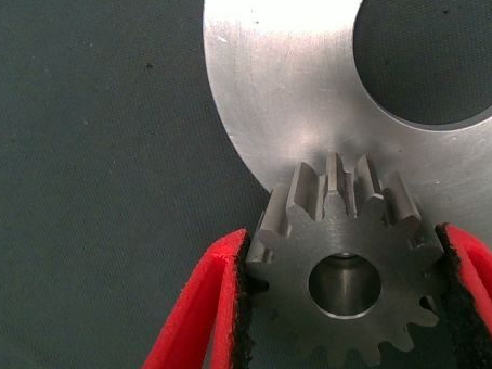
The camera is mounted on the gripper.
**Does the planetary gear measure narrower than 2 centimeters? (Y/N)**
N

**Which 3D move takes the planetary gear seen at (344,274) to the disc seen at (280,91), stated as camera left/right, up/down and forward/back distances?**
1.6 centimeters to the left, 4.4 centimeters up, 2.9 centimeters forward

